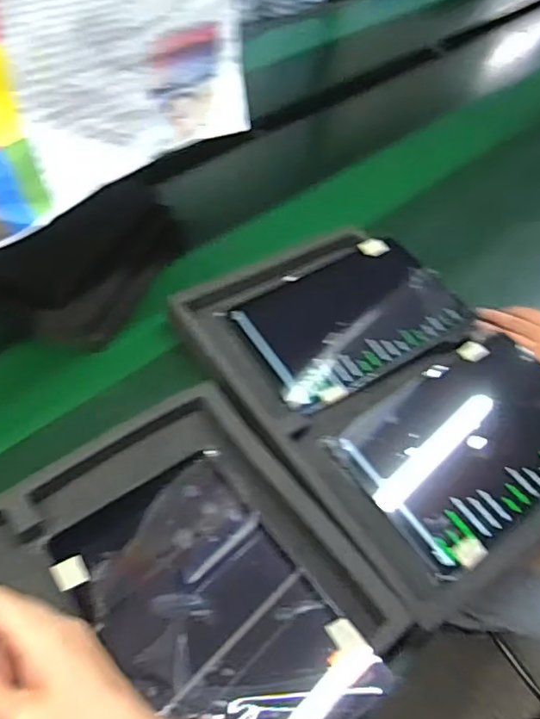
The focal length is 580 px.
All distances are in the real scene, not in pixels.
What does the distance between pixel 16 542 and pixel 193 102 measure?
40.8 cm

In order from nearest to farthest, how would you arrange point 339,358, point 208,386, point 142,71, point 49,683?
point 49,683
point 142,71
point 208,386
point 339,358

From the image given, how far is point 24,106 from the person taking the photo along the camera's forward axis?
1.275ft

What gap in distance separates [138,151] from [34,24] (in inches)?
5.16

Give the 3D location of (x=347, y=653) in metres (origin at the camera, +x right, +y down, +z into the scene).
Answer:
(0.056, 0.213, 0.435)

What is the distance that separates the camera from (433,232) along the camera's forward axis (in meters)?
1.35

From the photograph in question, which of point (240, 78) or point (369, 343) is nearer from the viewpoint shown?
point (240, 78)

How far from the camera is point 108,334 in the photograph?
2.272 feet

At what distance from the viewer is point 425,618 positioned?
47.0 centimetres

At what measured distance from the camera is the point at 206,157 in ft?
3.31

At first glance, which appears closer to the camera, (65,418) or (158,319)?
(65,418)

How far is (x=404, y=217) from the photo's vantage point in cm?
138.8

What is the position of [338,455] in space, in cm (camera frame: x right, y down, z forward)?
(6.6, 9.5, 58.5)

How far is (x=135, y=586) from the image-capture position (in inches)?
18.42

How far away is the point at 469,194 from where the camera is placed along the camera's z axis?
1.28m

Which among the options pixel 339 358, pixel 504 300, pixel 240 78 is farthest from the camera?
pixel 504 300

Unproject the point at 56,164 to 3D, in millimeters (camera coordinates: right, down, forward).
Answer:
(-162, -148, 429)

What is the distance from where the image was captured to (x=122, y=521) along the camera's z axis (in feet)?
1.72

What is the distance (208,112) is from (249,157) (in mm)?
566

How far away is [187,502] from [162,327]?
0.25 metres

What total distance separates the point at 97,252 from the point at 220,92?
1.059 ft

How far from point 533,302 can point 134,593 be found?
3.275 ft
